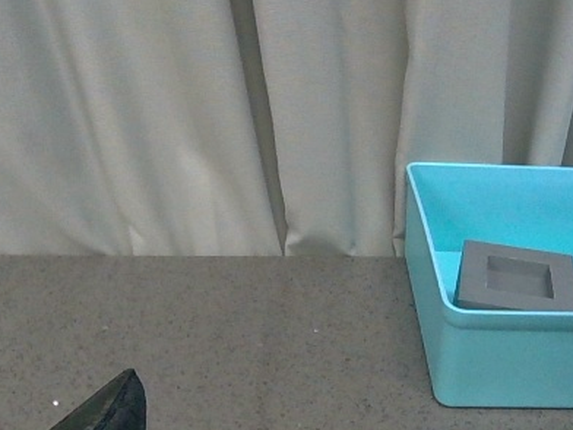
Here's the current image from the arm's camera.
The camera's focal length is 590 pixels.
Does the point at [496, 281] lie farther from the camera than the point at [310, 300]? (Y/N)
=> N
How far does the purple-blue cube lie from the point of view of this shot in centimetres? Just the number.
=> purple-blue cube not found
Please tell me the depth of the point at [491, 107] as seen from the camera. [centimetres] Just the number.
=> 54.5
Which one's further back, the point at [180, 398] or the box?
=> point at [180, 398]
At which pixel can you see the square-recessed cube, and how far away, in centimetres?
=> [519, 278], 45.9 cm
